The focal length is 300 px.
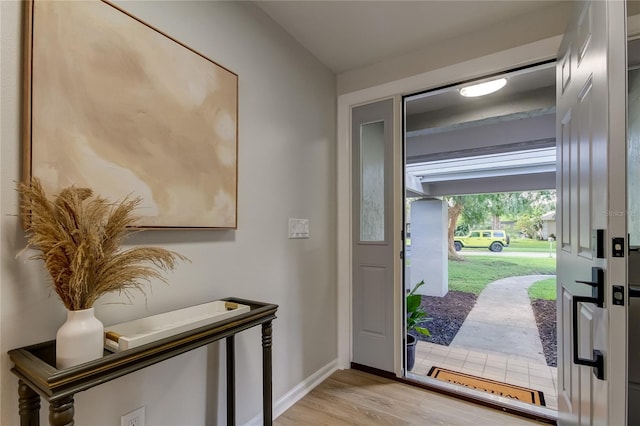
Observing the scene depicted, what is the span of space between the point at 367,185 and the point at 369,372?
151 centimetres

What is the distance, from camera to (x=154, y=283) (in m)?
1.25

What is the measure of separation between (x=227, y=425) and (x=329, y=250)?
1.35 m

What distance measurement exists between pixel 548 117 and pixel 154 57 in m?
3.71

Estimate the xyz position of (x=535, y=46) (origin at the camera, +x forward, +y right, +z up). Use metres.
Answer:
(1.85, 1.33, 1.03)

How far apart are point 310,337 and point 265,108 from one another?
1.64 meters

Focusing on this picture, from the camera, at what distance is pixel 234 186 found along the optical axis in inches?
61.6

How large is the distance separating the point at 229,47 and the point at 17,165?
44.1 inches

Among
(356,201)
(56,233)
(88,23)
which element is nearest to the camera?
(56,233)

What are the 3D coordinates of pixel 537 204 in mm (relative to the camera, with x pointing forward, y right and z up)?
(7672, 5584, 218)

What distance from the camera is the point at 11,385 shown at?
35.0 inches

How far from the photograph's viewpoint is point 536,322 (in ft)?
14.3

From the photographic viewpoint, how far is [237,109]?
63.1 inches

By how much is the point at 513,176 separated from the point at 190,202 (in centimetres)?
630

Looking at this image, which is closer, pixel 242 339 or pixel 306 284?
pixel 242 339

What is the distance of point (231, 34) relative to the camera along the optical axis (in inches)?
64.3

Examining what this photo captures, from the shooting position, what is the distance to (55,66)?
0.96 m

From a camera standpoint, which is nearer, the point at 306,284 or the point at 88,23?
the point at 88,23

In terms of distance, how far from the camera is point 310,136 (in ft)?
7.38

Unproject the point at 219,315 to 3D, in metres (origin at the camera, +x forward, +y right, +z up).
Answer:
(1.20, -0.40, -0.41)

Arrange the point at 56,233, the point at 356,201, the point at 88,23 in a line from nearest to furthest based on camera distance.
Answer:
the point at 56,233 → the point at 88,23 → the point at 356,201

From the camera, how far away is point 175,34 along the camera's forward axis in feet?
4.42

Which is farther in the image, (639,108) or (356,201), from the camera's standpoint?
(356,201)
